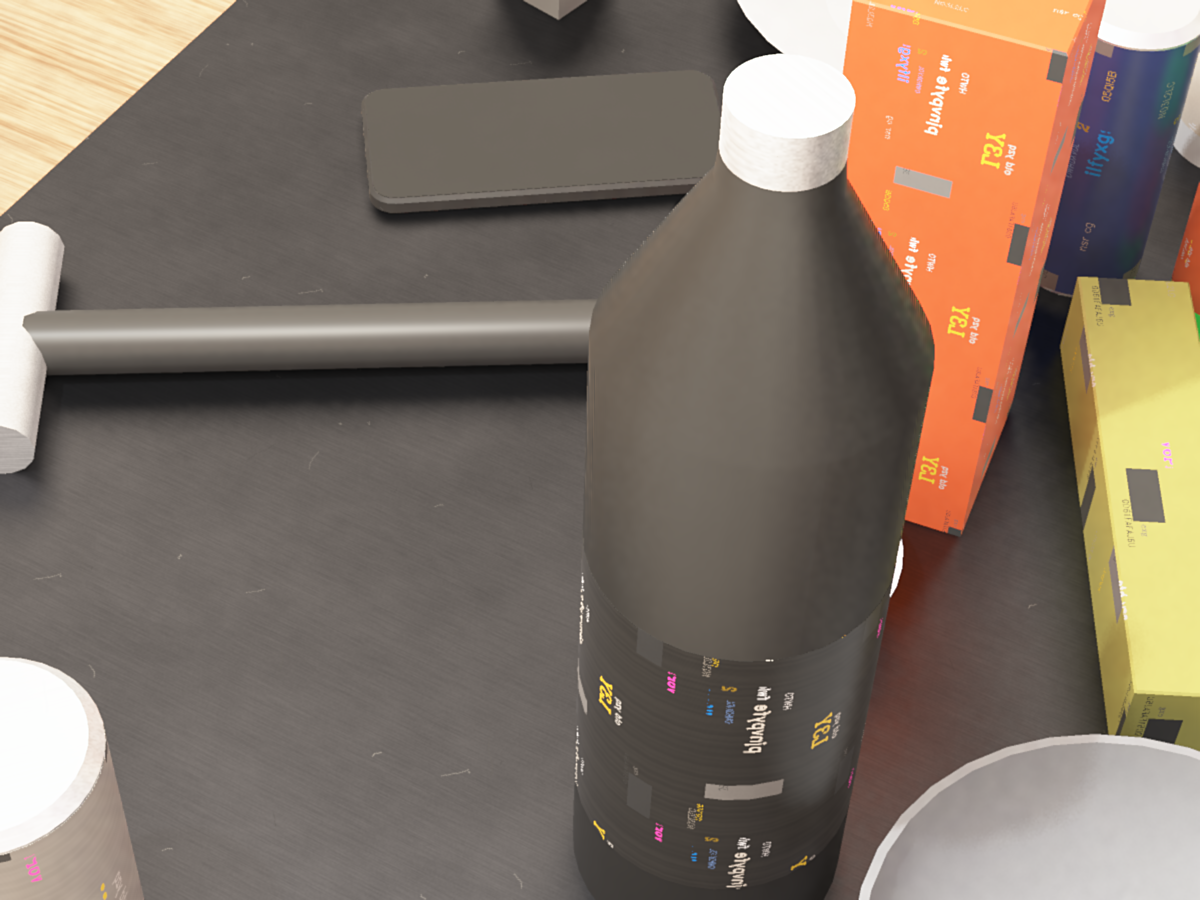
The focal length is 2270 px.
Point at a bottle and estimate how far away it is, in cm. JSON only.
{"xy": [742, 510], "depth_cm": 55.9}
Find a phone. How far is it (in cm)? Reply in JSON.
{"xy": [539, 140], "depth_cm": 97.1}
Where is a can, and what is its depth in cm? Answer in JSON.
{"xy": [1123, 140], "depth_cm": 85.9}
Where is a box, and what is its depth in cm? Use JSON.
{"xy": [1140, 496], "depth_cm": 80.1}
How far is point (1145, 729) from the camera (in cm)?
75.9
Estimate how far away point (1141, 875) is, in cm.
72.8
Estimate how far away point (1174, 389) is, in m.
0.837
